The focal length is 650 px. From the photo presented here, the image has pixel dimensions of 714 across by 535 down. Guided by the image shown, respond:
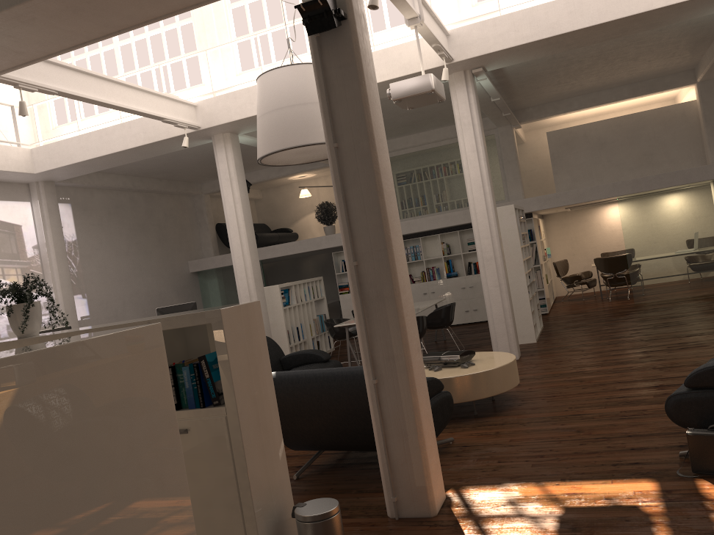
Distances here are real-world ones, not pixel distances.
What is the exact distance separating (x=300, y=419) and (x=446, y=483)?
4.95 feet

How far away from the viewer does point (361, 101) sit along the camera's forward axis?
16.7 ft

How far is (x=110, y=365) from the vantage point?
3.23 m

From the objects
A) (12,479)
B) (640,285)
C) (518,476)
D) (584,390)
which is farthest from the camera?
(640,285)

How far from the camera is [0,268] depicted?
13354 millimetres

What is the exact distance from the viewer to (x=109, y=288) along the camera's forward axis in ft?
53.3

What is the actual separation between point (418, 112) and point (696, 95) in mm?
6823

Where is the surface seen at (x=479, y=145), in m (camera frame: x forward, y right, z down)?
(11.06, 2.08, -2.07)

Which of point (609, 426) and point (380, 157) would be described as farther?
point (609, 426)

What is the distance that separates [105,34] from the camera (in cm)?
716

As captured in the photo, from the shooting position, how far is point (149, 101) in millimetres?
10727

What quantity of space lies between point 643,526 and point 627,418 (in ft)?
8.52

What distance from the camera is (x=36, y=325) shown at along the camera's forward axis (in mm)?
5156

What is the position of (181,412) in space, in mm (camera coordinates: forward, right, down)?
(4394, -1187, 981)

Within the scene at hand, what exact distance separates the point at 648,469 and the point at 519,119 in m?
13.0

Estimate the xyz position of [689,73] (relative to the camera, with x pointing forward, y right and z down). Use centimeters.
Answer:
(1557, 794, -463)

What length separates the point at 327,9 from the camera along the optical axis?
4.86 meters

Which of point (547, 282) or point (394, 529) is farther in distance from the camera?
point (547, 282)

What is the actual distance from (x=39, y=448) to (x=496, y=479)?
13.2 ft

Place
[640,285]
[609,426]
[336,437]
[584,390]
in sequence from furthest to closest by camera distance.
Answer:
[640,285], [584,390], [609,426], [336,437]

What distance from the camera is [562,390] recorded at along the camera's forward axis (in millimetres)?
8486

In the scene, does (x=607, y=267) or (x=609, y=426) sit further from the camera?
(x=607, y=267)

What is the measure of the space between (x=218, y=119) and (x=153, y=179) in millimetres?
6887
